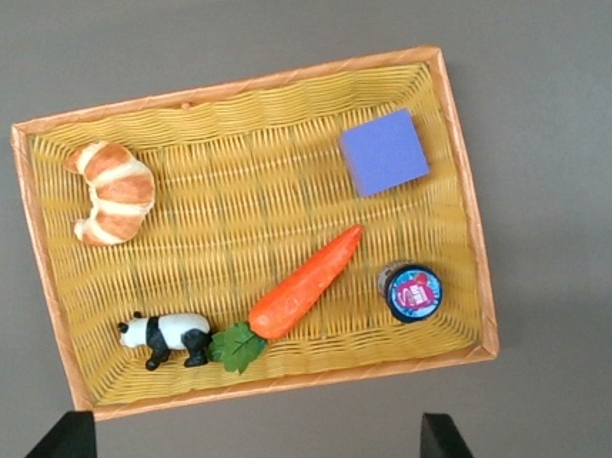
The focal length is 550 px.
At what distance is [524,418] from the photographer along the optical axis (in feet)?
1.825

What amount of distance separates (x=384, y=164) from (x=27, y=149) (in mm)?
329

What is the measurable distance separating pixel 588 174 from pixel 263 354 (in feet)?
1.204

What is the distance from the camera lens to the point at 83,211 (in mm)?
546

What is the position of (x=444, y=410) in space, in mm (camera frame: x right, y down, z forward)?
(139, 183, 557)

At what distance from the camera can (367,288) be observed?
55.3cm

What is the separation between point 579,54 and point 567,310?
0.826ft

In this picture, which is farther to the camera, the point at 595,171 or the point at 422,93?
the point at 595,171

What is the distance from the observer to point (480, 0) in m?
0.546

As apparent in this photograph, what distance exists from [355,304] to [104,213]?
0.258 meters

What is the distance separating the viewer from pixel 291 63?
0.552 metres

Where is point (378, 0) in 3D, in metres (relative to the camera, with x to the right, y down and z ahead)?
(0.071, -0.225, 0.548)

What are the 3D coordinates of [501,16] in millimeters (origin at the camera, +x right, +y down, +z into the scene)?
(191, -208, 546)

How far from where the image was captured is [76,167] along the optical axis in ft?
1.716

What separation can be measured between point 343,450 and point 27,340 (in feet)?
1.130

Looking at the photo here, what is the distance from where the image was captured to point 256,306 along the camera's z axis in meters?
0.526

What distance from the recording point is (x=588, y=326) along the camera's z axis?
0.554 m

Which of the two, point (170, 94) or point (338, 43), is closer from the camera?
point (170, 94)

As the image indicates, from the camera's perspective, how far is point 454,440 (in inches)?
5.24

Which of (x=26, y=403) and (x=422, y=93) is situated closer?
(x=422, y=93)

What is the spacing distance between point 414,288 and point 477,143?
6.92 inches
